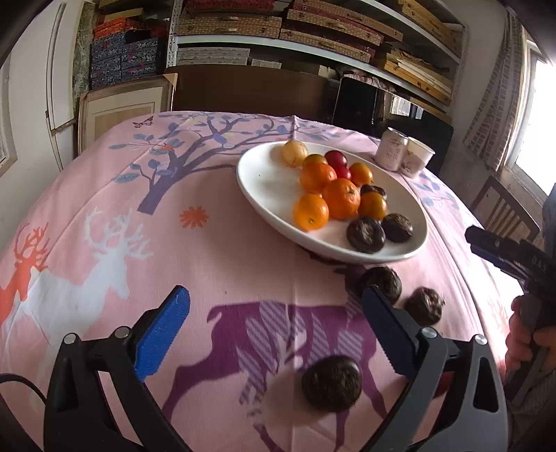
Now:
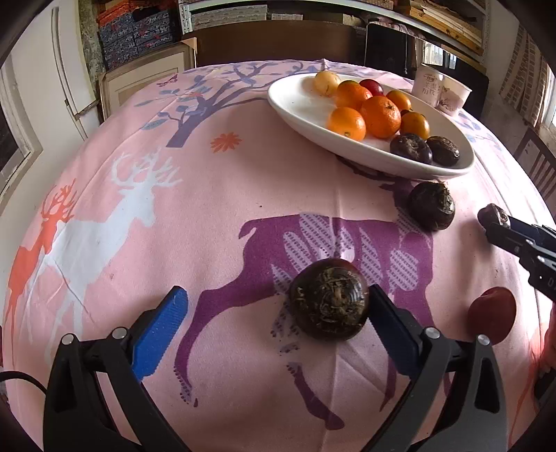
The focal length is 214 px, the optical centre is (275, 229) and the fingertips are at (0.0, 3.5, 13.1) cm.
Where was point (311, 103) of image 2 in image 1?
[277, 176]
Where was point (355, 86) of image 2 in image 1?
[321, 164]
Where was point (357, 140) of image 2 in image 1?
[316, 229]
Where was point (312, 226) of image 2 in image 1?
[270, 313]
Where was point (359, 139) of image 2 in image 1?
[321, 227]
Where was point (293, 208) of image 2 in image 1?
[254, 295]
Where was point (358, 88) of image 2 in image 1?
[323, 167]
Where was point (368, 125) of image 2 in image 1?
[329, 210]
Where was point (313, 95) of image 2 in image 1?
[280, 165]
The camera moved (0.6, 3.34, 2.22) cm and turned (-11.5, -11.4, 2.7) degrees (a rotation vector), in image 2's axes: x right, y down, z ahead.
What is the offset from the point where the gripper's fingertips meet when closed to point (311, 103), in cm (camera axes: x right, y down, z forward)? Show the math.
Same point in image 1: (277, 176)
Lens distortion: too large to triangulate
Depth by eye ≈ 24.3 cm
Right of the camera ≈ 4.8 cm
Down from the camera ≈ -16.5 cm
From the fingertips = (right, down, depth) - fingertips = (4.8, -16.5, 24.3) - (0.0, 3.5, 13.1) = (4.8, -20.0, 11.2) cm
Between the fingers? no
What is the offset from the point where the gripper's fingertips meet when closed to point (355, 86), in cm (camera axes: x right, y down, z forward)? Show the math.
Same point in image 1: (321, 164)
Lens distortion: too large to triangulate
Depth by eye ≈ 19.0 cm
Right of the camera ≈ 9.1 cm
Down from the camera ≈ -16.1 cm
From the fingertips = (right, down, depth) - fingertips = (9.1, -16.1, 19.0) - (0.0, 3.5, 13.1) = (9.1, -19.6, 5.9) cm
Between the fingers? no
